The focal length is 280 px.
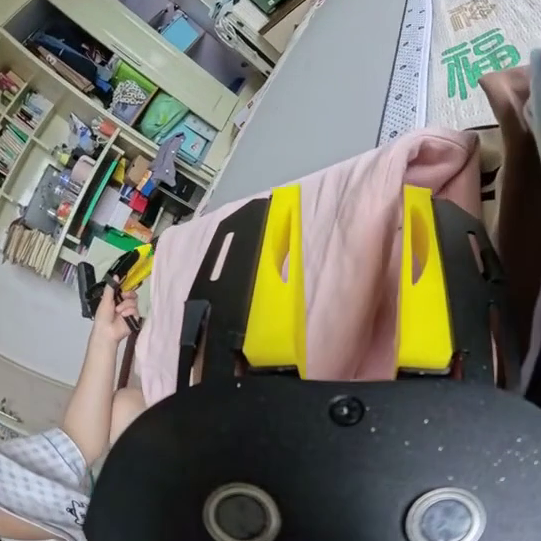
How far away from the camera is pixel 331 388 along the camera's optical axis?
56mm

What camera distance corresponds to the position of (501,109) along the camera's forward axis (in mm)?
108

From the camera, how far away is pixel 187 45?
212.1cm

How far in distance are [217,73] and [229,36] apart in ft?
3.13

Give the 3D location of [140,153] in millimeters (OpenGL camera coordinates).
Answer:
(-1116, 873, -2143)

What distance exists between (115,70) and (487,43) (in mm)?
2619

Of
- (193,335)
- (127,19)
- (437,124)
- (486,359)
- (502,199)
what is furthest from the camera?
(127,19)

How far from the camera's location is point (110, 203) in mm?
2245

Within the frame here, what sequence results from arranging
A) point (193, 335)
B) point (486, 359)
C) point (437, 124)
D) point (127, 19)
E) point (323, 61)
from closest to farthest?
point (486, 359) → point (193, 335) → point (437, 124) → point (323, 61) → point (127, 19)

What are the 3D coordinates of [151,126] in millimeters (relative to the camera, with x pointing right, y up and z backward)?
(-1066, 1114, -2137)

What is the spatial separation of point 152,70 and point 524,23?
2.63 metres

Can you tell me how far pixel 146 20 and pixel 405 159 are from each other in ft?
10.35

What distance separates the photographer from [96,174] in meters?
2.03

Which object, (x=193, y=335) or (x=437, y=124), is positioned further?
(x=437, y=124)

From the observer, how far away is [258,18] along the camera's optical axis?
5.040ft

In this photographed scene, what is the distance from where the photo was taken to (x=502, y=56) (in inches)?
6.46

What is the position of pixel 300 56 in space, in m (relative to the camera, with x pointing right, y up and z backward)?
(0.053, 0.594, -0.650)

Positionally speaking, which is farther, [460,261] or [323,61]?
[323,61]

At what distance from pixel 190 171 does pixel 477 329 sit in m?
2.41

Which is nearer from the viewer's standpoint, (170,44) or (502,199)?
(502,199)

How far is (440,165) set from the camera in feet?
0.57

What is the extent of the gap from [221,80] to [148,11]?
42.39 inches

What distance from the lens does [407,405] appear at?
0.05 m
